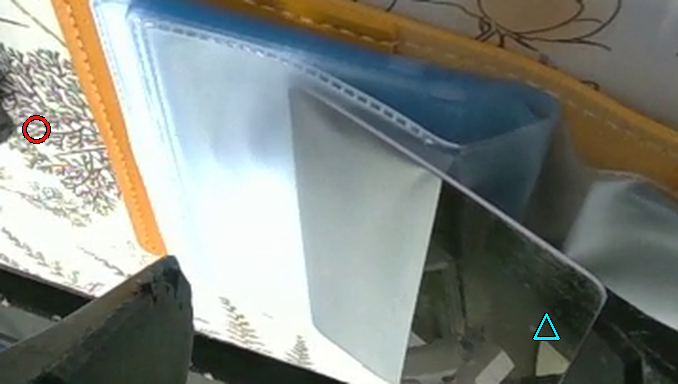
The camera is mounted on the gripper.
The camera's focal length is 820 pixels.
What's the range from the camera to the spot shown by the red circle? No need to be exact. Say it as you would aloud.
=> Nineteen centimetres
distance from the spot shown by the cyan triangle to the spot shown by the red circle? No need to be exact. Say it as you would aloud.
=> Thirteen centimetres
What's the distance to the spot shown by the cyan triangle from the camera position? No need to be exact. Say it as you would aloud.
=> Eleven centimetres
